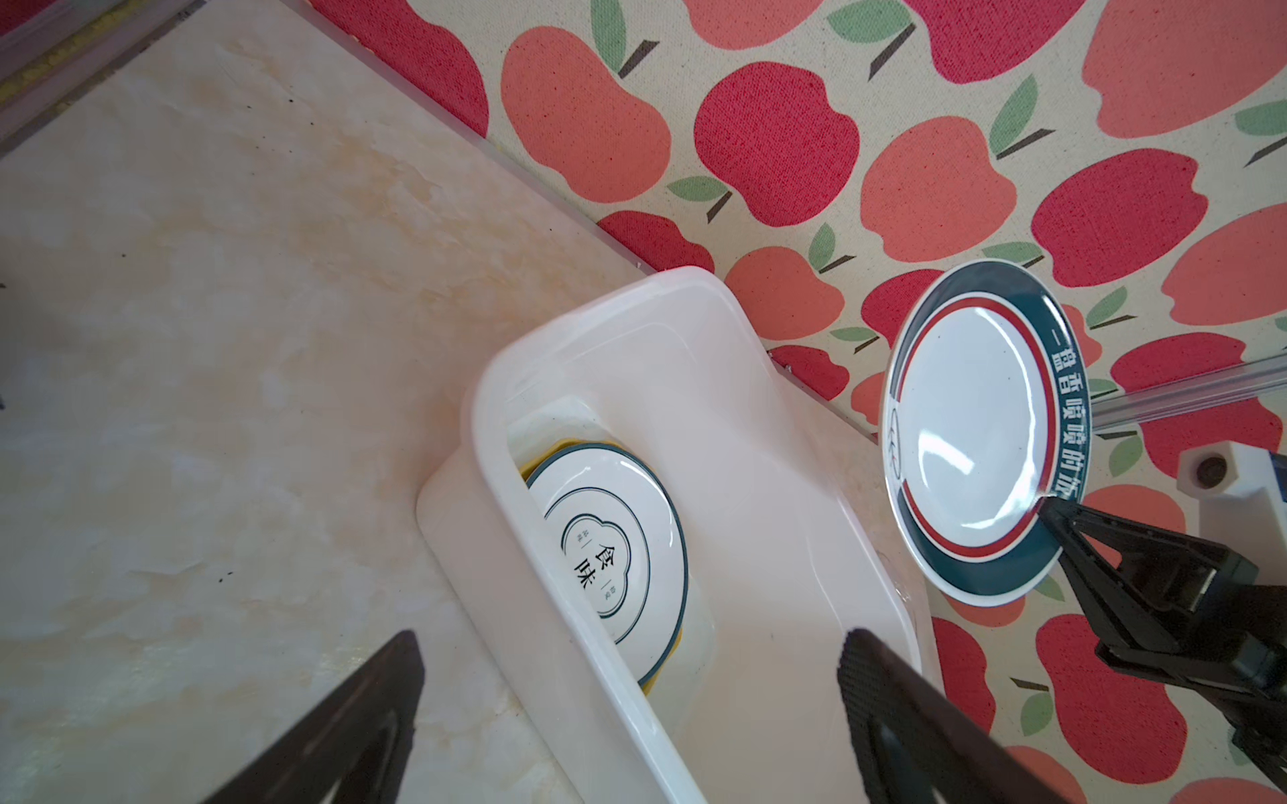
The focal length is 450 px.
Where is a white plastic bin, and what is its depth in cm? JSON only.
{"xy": [650, 370], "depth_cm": 38.0}
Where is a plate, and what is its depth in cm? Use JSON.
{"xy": [985, 411], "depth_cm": 25.8}
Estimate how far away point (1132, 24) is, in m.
0.370
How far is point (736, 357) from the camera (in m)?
0.334
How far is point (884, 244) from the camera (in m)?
0.558
